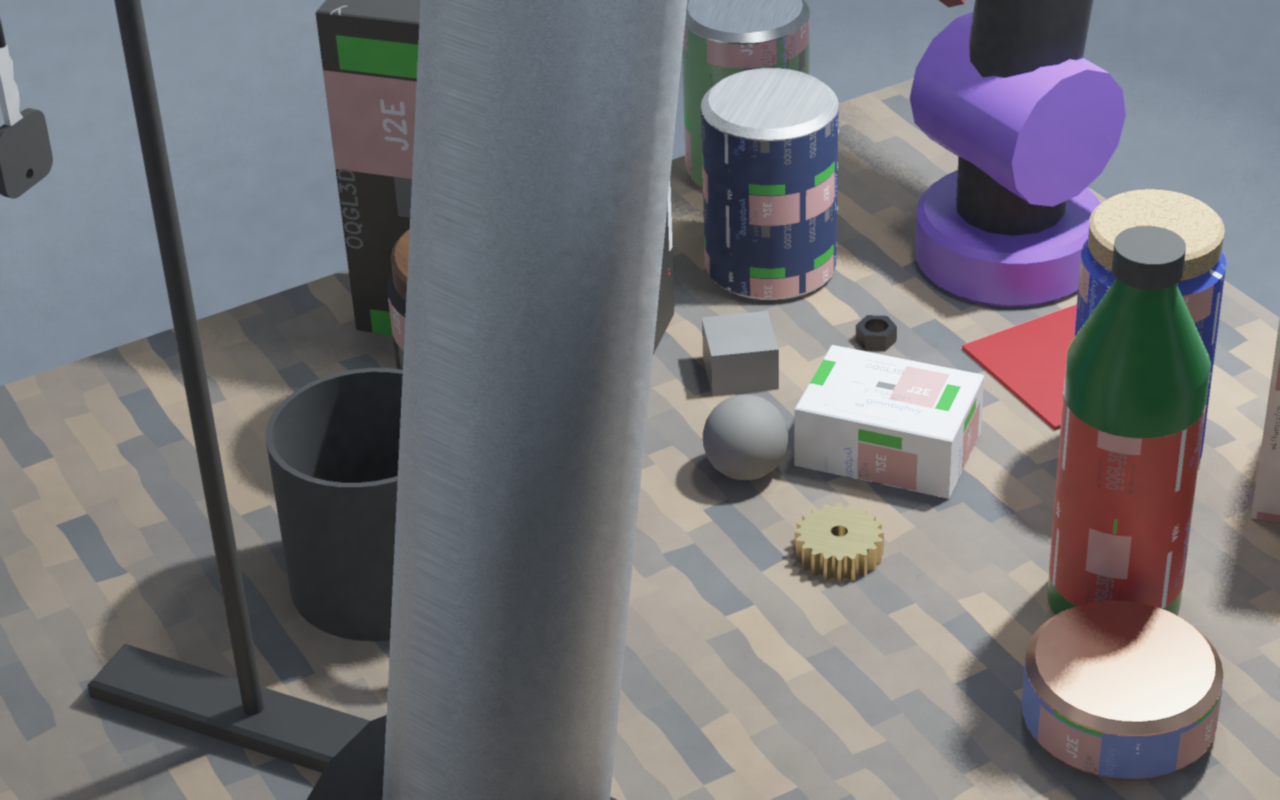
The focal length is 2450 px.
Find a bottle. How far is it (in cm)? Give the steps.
Pixel: (1130, 435)
Edge pixels: (1061, 416), (1202, 428)
Size in the image = √((1202 − 1061)² + (428 − 416)²) = 142 px
True size ≈ 6.1 cm
Depth = focal length × true size ÷ size in the image = 2450 × 6.1 ÷ 142 = 105.2 cm
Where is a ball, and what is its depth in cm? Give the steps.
Pixel: (745, 437)
Edge pixels: (703, 437), (787, 437)
Size in the image = 787 − 703 = 84 px
True size ≈ 4.1 cm
Depth = focal length × true size ÷ size in the image = 2450 × 4.1 ÷ 84 = 119.6 cm
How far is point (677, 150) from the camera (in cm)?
328.4
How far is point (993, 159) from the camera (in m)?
1.295
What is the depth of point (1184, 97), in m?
3.348
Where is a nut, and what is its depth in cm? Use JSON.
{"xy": [876, 333], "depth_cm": 131.2}
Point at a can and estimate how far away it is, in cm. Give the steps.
Pixel: (1122, 690)
Edge pixels: (1024, 676), (1219, 704)
Size in the image = √((1219 − 1024)² + (704 − 676)²) = 197 px
True size ≈ 8.3 cm
Depth = focal length × true size ÷ size in the image = 2450 × 8.3 ÷ 197 = 103.2 cm
